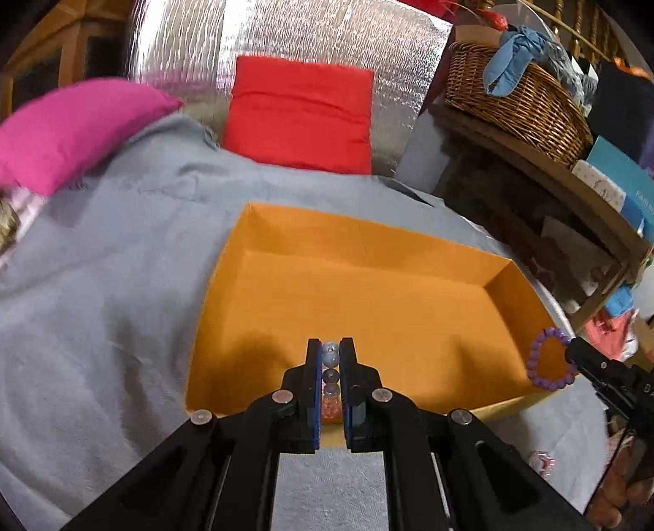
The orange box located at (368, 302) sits 25.9 cm from the camera.
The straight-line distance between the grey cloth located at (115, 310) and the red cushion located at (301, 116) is 59.8 cm.
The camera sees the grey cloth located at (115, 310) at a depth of 17.4 cm.
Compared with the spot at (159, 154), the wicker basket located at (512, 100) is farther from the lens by 6.7 cm.
